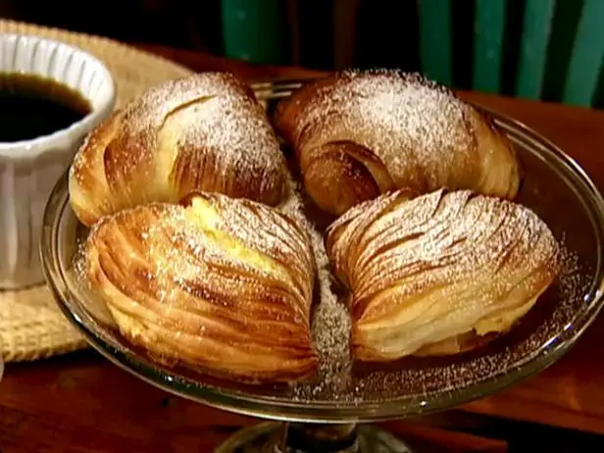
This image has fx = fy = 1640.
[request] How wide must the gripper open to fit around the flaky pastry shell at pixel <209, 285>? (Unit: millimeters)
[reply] 72mm
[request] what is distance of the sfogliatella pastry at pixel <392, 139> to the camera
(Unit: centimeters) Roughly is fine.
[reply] 75cm
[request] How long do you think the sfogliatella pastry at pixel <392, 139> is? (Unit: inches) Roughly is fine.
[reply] 4in
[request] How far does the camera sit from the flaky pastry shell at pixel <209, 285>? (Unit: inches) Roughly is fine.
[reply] 26in
